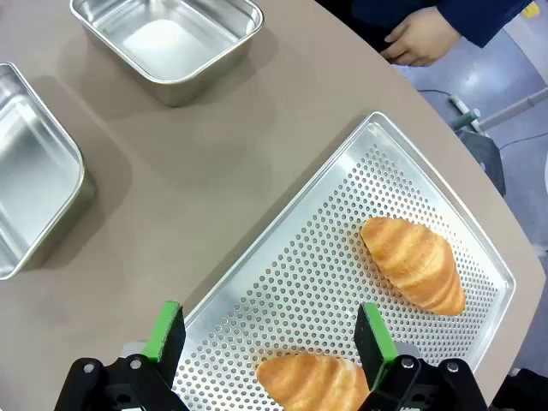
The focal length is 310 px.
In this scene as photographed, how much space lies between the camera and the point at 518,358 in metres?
1.341

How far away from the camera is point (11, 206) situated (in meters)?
0.220

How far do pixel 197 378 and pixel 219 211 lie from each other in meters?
0.148

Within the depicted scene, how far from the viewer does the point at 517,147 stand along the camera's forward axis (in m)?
1.522

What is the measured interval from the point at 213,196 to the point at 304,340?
5.94 inches

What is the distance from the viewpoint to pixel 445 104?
4.772 feet

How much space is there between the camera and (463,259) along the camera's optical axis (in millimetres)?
310

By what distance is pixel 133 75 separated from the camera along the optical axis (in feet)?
0.835

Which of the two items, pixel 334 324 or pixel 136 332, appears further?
pixel 334 324

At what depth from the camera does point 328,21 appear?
1.049 feet

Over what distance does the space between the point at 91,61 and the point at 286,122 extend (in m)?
0.217

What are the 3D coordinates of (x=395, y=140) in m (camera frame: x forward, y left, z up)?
(0.311, -0.129, 0.076)

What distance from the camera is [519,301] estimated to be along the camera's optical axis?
0.327 m

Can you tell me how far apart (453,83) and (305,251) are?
1.772 metres

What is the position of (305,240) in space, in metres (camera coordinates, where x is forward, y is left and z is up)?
(0.275, -0.027, -0.026)

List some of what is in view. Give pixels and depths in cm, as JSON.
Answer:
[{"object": "perforated metal tray", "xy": [342, 232], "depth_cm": 28.4}]

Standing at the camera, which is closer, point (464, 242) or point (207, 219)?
point (207, 219)

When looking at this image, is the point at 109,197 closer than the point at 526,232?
Yes
